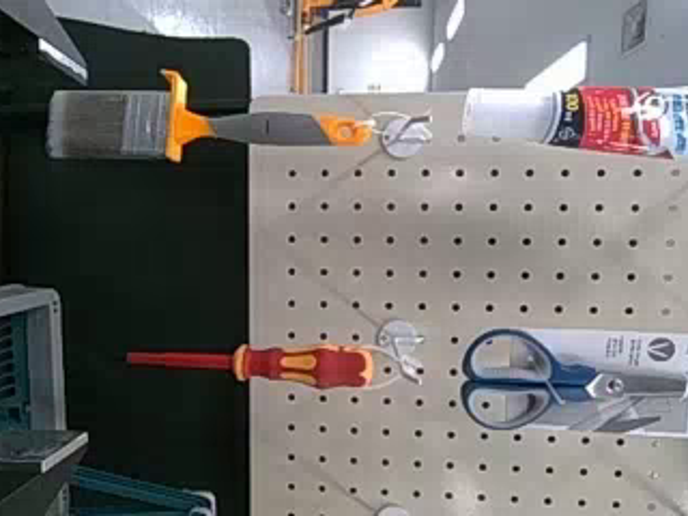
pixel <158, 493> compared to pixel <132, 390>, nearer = pixel <158, 493>
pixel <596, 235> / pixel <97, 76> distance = 48.2 centimeters
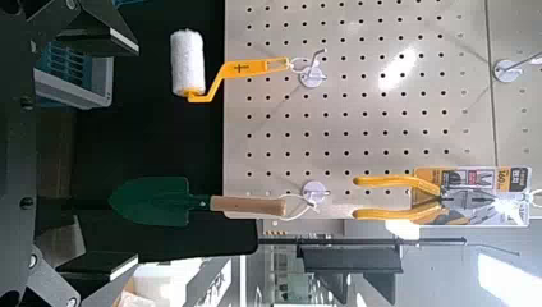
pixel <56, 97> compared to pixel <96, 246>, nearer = pixel <56, 97>
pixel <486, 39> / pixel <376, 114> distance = 19.8 centimeters
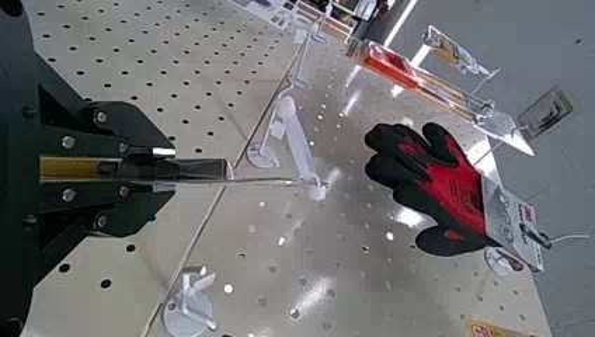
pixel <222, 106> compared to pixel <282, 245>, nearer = pixel <282, 245>
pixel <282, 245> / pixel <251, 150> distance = 11.3 centimeters
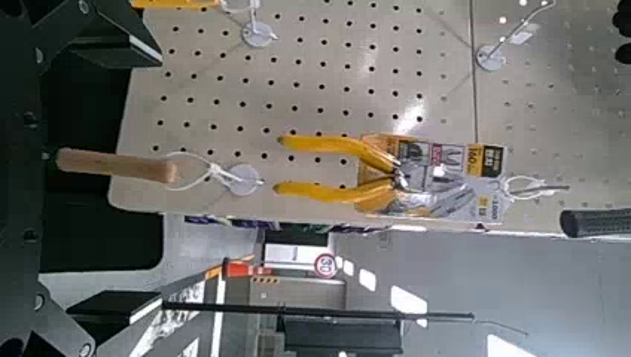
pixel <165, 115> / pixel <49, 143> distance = 12.9 centimeters
